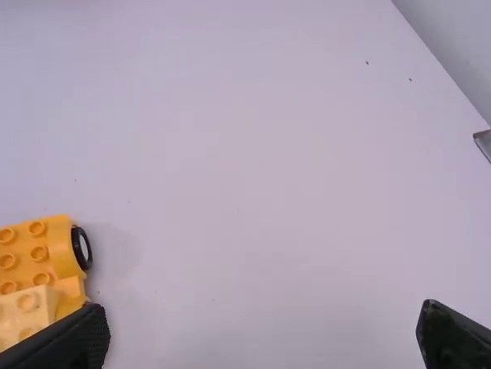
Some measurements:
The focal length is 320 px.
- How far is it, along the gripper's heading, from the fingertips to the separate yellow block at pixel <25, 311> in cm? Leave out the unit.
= 4.3
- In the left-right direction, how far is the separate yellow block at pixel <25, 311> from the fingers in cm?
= left: 11.2
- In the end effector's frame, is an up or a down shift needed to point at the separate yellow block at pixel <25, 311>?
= down
